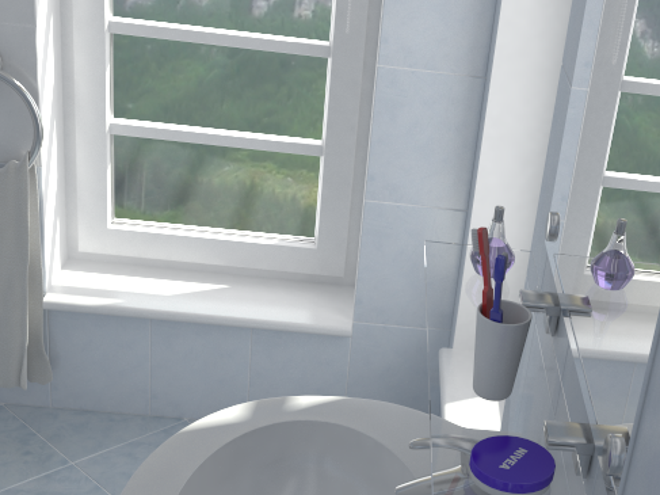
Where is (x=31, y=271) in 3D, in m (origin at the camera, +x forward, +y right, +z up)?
(3.03, -0.72, -0.06)

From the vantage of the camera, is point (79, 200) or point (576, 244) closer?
point (576, 244)

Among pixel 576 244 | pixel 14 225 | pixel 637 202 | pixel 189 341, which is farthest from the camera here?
pixel 189 341

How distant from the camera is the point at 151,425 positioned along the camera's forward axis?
3.17 metres

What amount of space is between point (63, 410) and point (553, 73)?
1539 mm

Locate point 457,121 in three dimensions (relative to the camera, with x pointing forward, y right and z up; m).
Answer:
(2.83, 0.30, 0.30)

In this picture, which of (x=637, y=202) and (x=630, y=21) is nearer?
(x=637, y=202)

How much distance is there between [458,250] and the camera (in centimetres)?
162

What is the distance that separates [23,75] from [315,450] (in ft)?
4.85

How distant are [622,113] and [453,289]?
381 mm

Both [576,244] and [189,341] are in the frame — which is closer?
[576,244]

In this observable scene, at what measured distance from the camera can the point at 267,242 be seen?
3201 millimetres

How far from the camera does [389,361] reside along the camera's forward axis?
3.11 metres

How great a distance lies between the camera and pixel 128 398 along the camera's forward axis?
319cm

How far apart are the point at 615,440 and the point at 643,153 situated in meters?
0.27

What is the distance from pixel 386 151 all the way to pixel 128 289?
0.77 m

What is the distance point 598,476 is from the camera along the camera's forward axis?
117 centimetres

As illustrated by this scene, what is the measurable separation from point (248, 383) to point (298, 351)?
0.16 metres

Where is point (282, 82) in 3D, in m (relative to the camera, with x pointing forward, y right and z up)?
(3.03, -0.11, 0.41)

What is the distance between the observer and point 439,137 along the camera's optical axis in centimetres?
285

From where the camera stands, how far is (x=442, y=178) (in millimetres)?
2891

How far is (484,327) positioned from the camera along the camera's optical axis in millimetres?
1230

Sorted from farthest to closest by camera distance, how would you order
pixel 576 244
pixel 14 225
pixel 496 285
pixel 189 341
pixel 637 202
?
pixel 189 341 → pixel 14 225 → pixel 576 244 → pixel 496 285 → pixel 637 202
